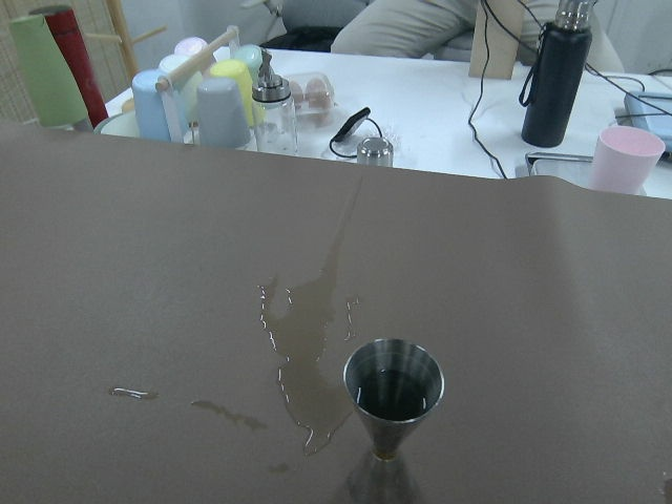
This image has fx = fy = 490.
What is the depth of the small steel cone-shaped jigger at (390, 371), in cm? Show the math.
Actual span ≈ 4.6 cm
Edge pixels: (377, 339), (414, 428)
Span in the image = √((414 - 377)² + (428 - 339)²) = 96 px
Depth = focal length · actual span / span in the image = 490 · 4.6 / 96 = 23.5 cm
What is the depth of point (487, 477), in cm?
31.1
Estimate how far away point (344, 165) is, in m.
0.61
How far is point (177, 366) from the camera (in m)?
0.38
